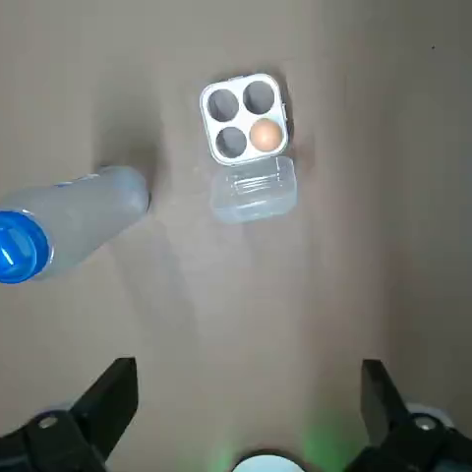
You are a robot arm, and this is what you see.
Question: to reach the egg box located at x=234, y=103 do the jaws go right? Yes or no?
Answer: No.

Question: how much distance between gripper fingers and the bottle located at x=41, y=230
In centimetres, please. Use a full sentence.
Answer: The separation between the fingertips and the bottle located at x=41, y=230 measures 26.7 centimeters.

Question: how much further does the gripper need to advance to be level with the egg box located at x=234, y=103
In centimetres, please. Use a full sentence.
Answer: Along where the gripper points, the separation between its tips and the egg box located at x=234, y=103 is 36.6 centimeters.

